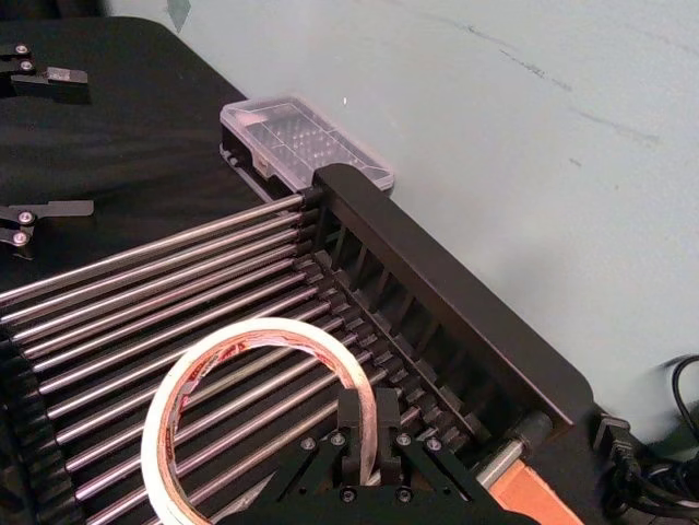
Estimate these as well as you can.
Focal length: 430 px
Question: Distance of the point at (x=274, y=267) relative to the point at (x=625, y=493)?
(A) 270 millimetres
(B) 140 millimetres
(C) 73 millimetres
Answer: (A)

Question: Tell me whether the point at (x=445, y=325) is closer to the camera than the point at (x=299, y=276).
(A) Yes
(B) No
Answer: (A)

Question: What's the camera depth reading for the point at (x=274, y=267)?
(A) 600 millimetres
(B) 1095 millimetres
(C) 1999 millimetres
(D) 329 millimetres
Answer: (D)

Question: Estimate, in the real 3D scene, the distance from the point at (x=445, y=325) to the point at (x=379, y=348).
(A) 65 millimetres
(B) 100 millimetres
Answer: (A)

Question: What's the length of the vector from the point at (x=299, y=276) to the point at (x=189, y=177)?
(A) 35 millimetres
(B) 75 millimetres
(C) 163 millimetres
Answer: (C)

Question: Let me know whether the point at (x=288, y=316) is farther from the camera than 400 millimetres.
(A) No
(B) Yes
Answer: (A)

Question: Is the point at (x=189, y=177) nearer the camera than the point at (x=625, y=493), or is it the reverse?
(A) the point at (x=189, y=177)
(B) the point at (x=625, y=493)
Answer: (B)

